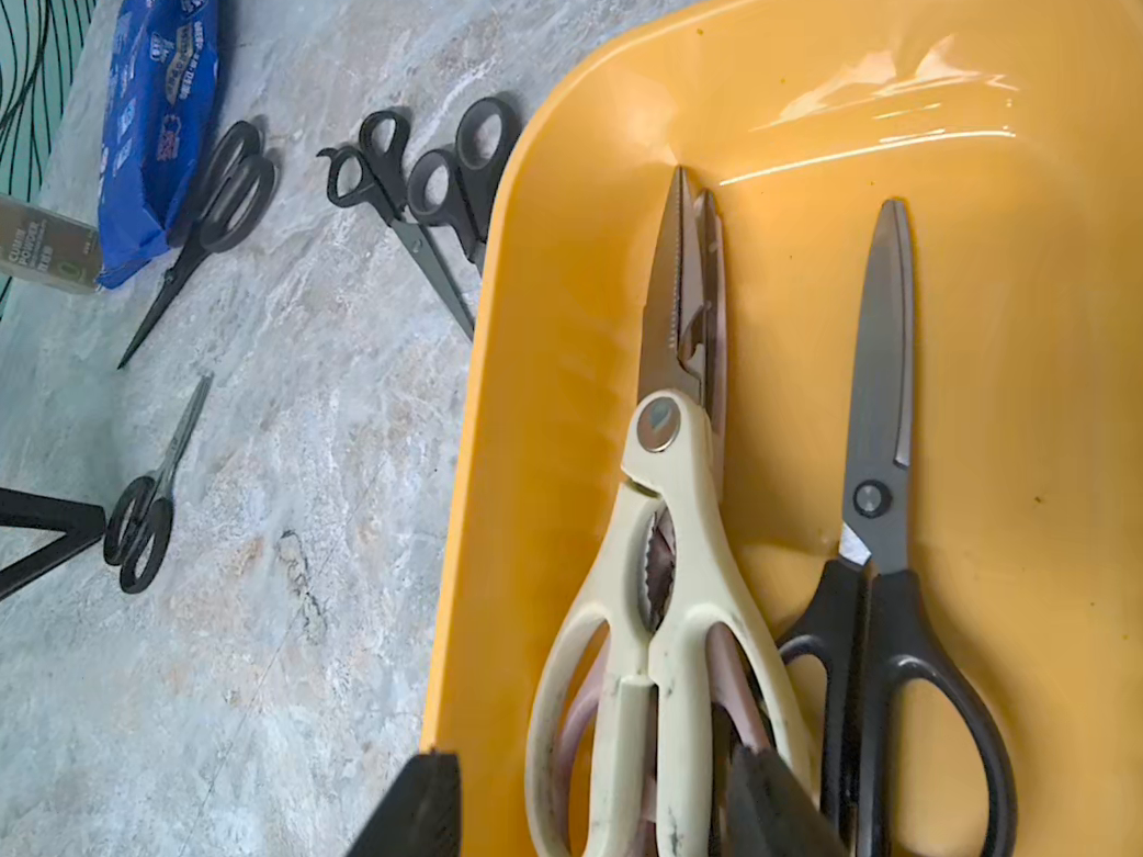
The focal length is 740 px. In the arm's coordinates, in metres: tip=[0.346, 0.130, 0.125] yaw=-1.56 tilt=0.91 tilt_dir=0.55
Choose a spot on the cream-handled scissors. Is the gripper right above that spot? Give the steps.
Cream-handled scissors: pixel (670, 586)
Going straight down, the gripper lands at: (807, 706)
Offset right in the picture ≈ -0.036 m
Offset up in the picture ≈ 0.025 m
Picture right, in the arm's axes = (cos(yaw), sin(yaw)) = (cos(-1.56), sin(-1.56)) = (0.011, -1.000)
Picture up, in the arm's axes = (-sin(yaw), cos(yaw)) = (1.000, 0.011)
Move = offset right * picture right + offset up * picture up = -0.036 * (0.011, -1.000) + 0.025 * (1.000, 0.011) = (0.025, 0.036) m
New position = tip + move = (0.346, 0.130) + (0.025, 0.036) = (0.371, 0.166) m
Distance to move = sqrt(0.025^2 + 0.036^2) = 0.044 m
Lined up (within 0.02 m)? 0.044 >= 0.02, so no
